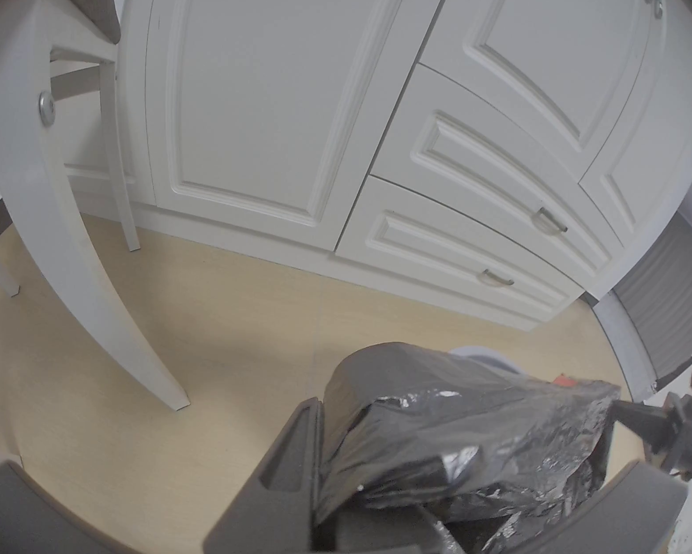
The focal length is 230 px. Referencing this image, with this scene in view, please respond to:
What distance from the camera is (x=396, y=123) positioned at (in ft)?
0.986

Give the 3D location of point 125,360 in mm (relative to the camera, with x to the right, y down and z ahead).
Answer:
(-177, 67, 127)

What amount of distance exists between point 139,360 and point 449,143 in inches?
18.62

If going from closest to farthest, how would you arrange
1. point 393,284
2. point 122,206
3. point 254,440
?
point 254,440, point 122,206, point 393,284

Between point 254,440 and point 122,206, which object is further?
point 122,206

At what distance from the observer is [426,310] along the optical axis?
593 mm

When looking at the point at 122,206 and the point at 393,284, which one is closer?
the point at 122,206

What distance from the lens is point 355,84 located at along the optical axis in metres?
0.263

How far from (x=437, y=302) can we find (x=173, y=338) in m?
0.613

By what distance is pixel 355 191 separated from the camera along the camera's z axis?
1.254 ft

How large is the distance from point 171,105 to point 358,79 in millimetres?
297

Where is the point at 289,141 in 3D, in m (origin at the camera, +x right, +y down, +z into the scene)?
(-0.084, -0.212, 0.320)

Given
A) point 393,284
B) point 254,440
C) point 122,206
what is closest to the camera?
point 254,440

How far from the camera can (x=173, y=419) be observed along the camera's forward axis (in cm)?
23.6

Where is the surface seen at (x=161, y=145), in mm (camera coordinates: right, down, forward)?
(-322, -241, 297)

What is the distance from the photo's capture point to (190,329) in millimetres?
338

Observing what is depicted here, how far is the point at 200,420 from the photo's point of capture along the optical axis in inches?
9.96

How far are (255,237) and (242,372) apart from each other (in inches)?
10.77

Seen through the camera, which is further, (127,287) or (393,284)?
(393,284)

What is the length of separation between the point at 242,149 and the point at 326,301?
33.9 centimetres

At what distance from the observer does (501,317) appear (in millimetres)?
655

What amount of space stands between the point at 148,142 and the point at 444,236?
1.954 feet

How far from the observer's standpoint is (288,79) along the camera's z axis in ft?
0.832
